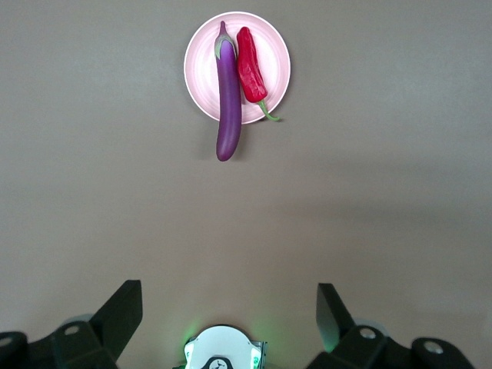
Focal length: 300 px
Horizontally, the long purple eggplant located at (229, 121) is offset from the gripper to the left.
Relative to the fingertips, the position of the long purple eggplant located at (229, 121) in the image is higher.
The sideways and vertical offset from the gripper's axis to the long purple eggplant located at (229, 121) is 1 in to the left and 6 in up.
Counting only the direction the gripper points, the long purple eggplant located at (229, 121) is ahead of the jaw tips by 15 in.
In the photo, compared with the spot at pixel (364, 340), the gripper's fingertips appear higher.
